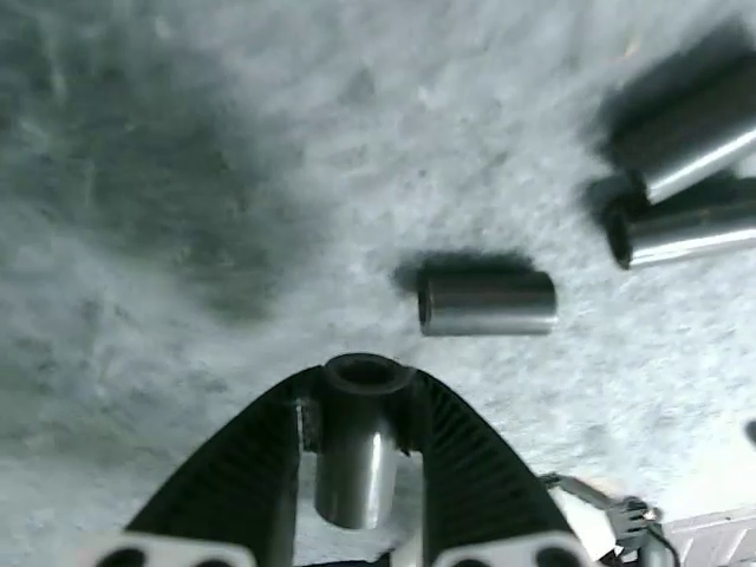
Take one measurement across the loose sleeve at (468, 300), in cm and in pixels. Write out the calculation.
Real size ≈ 3.5 cm
Edges: (418, 302), (557, 299)
Size in the image = sqrt((557 - 418)^2 + (302 - 299)^2) = 139 px
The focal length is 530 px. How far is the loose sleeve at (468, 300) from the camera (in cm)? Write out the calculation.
Distance from the camera = focal length * real size / size in the image = 530 * 3.5 / 139 = 13.3 cm
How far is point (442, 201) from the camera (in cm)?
12.6
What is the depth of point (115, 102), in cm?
10.4
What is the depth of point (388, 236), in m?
0.132
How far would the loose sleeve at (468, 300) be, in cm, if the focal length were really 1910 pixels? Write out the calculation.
Distance from the camera = focal length * real size / size in the image = 1910 * 3.5 / 139 = 48.1 cm
